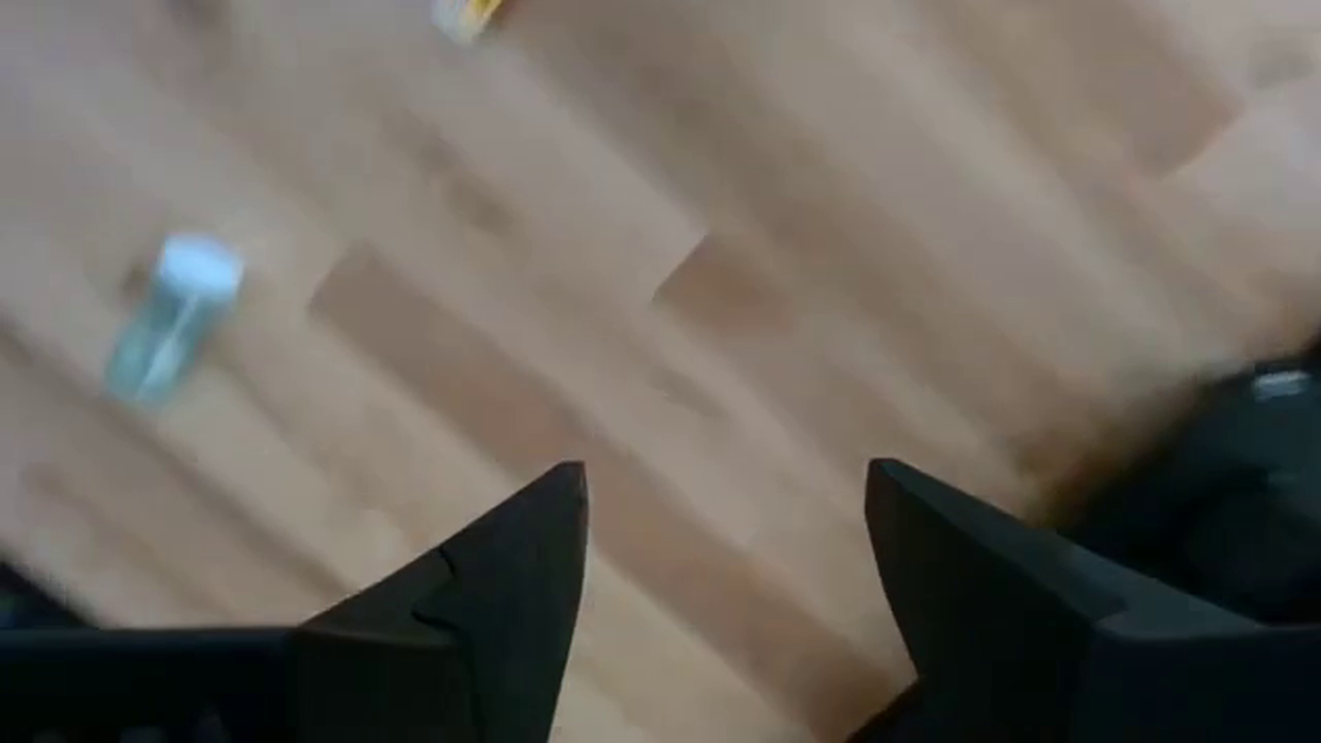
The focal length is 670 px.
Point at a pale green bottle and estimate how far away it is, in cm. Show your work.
Location: (199, 267)
Edges: (141, 306), (205, 336)
Size in pixels = sqrt((205 - 141)^2 + (336 - 306)^2) = 71 px
Real size: about 2.8 cm
Distance from the camera = focal length * real size / size in pixels = 670 * 2.8 / 71 = 26.4 cm
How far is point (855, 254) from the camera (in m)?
0.261
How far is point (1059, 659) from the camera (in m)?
0.062
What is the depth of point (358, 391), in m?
0.278
